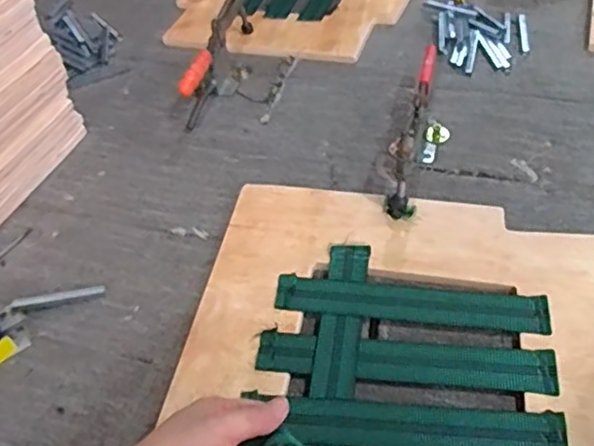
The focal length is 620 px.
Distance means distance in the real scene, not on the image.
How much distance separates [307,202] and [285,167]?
0.095 meters

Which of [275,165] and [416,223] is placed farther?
[275,165]

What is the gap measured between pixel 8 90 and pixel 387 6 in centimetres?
66.0

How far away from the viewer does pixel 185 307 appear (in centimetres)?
74.2

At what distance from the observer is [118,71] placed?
3.643ft

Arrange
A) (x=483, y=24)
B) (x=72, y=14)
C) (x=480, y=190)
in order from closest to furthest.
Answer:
(x=480, y=190)
(x=483, y=24)
(x=72, y=14)

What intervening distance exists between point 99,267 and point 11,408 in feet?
0.604

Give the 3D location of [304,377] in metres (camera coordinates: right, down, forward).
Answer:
(0.009, 0.158, 0.654)

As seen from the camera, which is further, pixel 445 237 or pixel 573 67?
pixel 573 67

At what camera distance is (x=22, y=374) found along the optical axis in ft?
2.340

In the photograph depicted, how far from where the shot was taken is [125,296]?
76.2 cm

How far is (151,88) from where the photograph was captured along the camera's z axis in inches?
41.96

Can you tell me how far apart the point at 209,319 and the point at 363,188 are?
269mm

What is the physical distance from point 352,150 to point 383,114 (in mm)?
90

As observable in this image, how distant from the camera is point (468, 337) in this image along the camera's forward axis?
65.7cm

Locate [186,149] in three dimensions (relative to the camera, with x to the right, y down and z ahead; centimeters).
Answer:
(-16.4, -11.1, 93.5)

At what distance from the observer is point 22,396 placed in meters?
0.695

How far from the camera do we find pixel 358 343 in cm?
66.5

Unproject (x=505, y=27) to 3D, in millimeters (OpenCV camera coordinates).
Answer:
(360, -336, 1027)

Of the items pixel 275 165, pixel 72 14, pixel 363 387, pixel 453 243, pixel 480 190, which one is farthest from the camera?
pixel 72 14

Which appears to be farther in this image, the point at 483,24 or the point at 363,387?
the point at 483,24

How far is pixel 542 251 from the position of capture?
0.700m

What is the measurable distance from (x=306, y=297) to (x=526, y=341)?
0.240 meters
